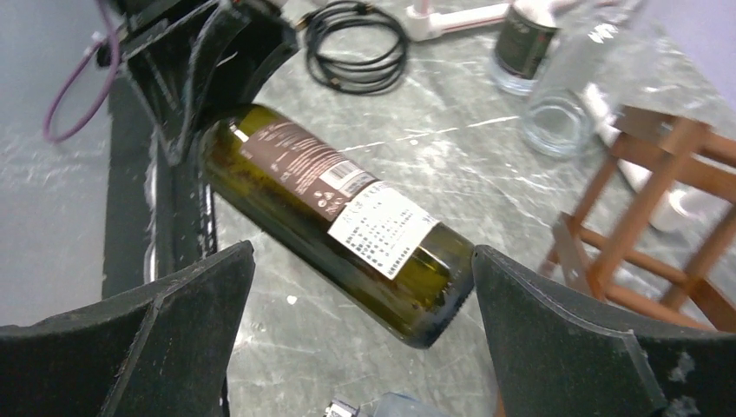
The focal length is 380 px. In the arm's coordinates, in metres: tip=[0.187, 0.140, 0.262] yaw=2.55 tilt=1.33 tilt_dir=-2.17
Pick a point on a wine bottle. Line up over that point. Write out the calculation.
Wine bottle: pixel (391, 256)
Spot straight below the gripper: (362, 296)
Gap right in the picture ≈ 0.016 m
Gap up in the picture ≈ 0.017 m
Picture right, in the arm's axes = (cos(yaw), sin(yaw)) = (cos(2.55), sin(2.55)) = (-0.830, 0.558)
Picture up, in the arm's axes = (-sin(yaw), cos(yaw)) = (-0.558, -0.830)
Move = gap right * picture right + gap up * picture up = 0.016 * (-0.830, 0.558) + 0.017 * (-0.558, -0.830) = (-0.023, -0.005) m
New position = tip + move = (0.187, 0.140) + (-0.023, -0.005) = (0.164, 0.135) m
Length of the move = sqrt((-0.023)^2 + (-0.005)^2) = 0.024 m
Lined up before the move (within 0.02 m)? 0.024 >= 0.02, so no
